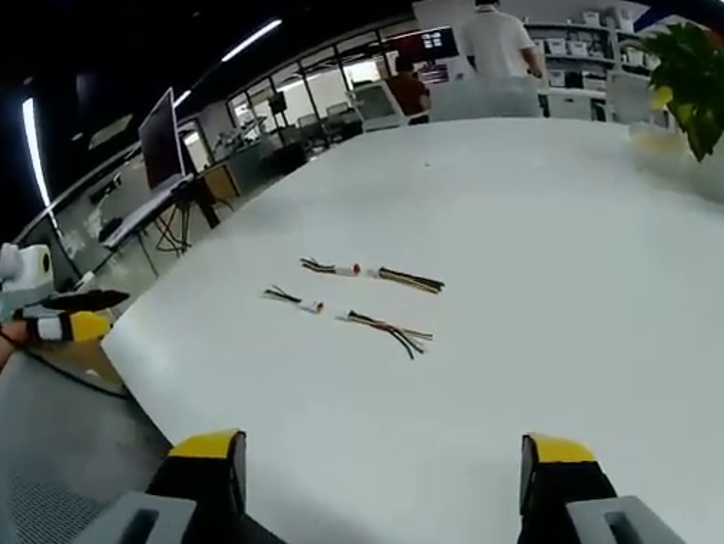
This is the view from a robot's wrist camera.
Prompt: Can you estimate how far point (210, 129) is from point (243, 286)? I need it in mm.
Response: 6341 mm

Prompt: What's the camera depth reading for point (383, 533)? I need it in mm.
Response: 114 mm

Prompt: How much distance lies between point (390, 171) and point (198, 154), point to point? I need it in mm.
Response: 6071 mm

Prompt: What is the distance between the camera and point (390, 171)? I need it in mm.
Response: 604 mm

